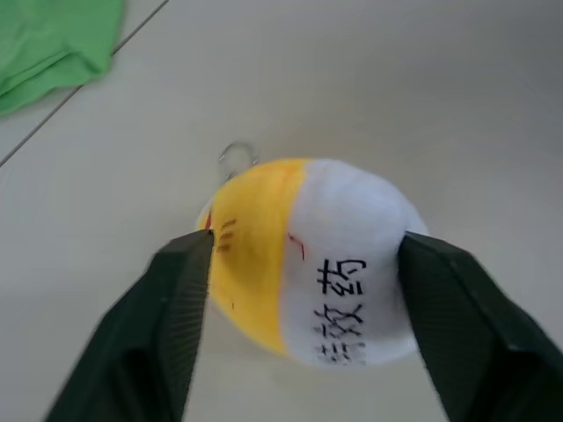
Operator: Does the surface at (313, 364) lie farther from the camera than the surface at (91, 92)?
Robot: No
Operator: Of the two, the surface at (406, 345) and the surface at (15, 18), which is closest to the camera?
Robot: The surface at (406, 345)
Operator: Which is nearer to the camera, would you say: the surface at (522, 326) or the surface at (221, 211)?
Robot: The surface at (522, 326)
